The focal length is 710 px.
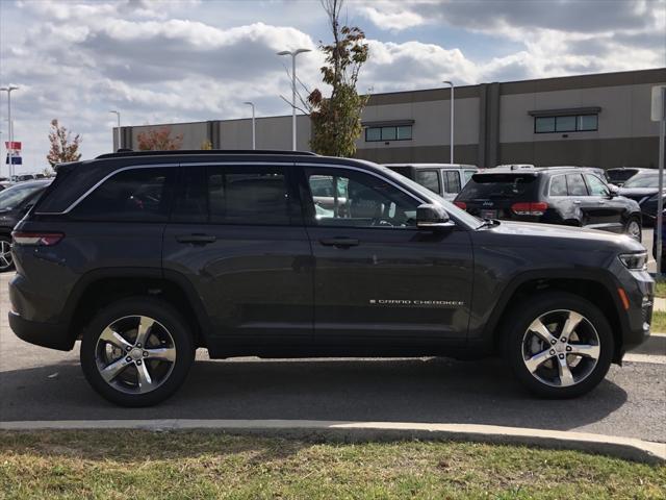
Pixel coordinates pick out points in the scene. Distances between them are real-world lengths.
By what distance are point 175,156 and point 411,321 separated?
214 cm

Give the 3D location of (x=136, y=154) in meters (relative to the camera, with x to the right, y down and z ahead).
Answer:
(-1.51, -0.73, 5.46)

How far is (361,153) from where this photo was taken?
53.9m

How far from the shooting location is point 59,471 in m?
3.76

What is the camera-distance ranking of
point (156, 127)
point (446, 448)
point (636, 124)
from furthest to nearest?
point (156, 127), point (636, 124), point (446, 448)

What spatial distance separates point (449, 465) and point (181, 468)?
1.44 meters

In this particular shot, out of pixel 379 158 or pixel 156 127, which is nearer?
pixel 379 158

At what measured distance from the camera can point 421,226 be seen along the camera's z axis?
506 cm

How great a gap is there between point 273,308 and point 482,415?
1.66 metres

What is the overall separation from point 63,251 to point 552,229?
3.62 metres

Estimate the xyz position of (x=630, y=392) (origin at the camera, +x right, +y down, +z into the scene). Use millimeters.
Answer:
(2326, 1112, 5555)

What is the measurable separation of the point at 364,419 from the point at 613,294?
80.2 inches

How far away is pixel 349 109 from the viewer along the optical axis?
52.8 ft

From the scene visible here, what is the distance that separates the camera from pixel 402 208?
17.0 feet

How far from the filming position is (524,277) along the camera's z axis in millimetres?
5094

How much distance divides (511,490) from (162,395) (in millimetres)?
2670

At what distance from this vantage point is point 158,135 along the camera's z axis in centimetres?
5956

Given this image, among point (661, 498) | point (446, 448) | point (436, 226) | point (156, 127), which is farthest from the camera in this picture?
point (156, 127)

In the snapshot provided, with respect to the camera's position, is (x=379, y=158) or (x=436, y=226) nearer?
(x=436, y=226)

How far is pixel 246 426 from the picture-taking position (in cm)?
438

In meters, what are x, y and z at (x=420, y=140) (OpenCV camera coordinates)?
(6.30, -7.86, 50.81)

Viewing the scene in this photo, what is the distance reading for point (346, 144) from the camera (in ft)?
54.1

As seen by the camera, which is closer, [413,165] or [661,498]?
[661,498]
